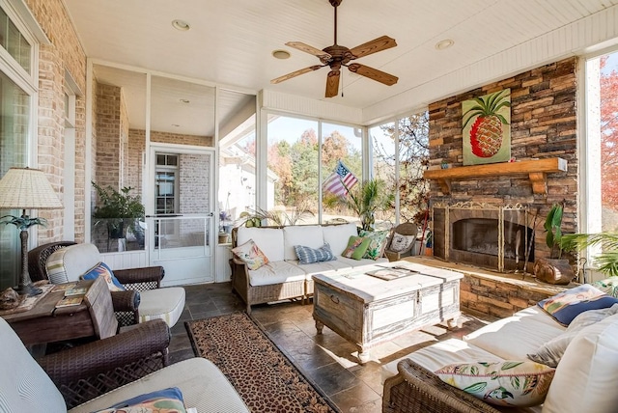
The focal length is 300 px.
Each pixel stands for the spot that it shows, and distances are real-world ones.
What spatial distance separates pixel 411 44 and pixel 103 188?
4.53 metres

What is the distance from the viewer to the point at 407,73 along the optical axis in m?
4.40

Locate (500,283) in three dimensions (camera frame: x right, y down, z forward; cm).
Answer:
(222, 89, 342)

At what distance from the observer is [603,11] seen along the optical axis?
9.51 ft

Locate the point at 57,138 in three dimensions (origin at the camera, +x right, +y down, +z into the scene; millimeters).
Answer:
(-2194, -594, 2580)

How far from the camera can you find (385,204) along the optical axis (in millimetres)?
5715

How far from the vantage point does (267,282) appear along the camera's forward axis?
138 inches

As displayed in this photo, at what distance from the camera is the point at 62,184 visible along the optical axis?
2.79m

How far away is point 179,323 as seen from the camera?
10.4ft

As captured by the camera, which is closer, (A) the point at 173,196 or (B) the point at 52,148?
(B) the point at 52,148

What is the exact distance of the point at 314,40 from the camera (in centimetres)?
348

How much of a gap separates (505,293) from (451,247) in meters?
1.19

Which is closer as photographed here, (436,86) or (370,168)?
(436,86)

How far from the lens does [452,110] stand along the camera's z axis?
4.55 meters

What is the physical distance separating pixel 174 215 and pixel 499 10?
4.81 m

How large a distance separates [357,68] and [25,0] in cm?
258

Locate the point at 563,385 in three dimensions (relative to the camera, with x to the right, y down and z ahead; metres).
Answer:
(0.85, 0.60, 0.99)

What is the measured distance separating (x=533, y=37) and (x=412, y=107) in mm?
1919

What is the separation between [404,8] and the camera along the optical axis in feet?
9.48

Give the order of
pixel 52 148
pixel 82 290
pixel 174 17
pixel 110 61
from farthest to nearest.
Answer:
pixel 110 61 > pixel 174 17 > pixel 52 148 > pixel 82 290

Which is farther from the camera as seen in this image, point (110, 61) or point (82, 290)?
point (110, 61)

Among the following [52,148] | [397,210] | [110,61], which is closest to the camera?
[52,148]

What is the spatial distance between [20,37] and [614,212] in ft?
18.4
